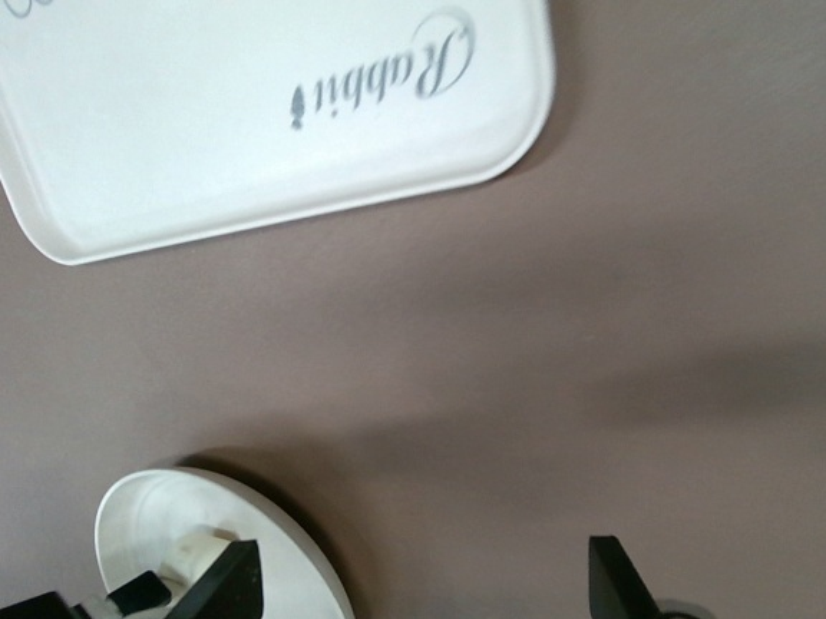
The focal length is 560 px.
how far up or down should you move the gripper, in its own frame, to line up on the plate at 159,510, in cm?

5.7 centimeters down

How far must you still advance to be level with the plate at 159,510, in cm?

15.9 centimeters

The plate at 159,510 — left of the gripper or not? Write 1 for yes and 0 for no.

1

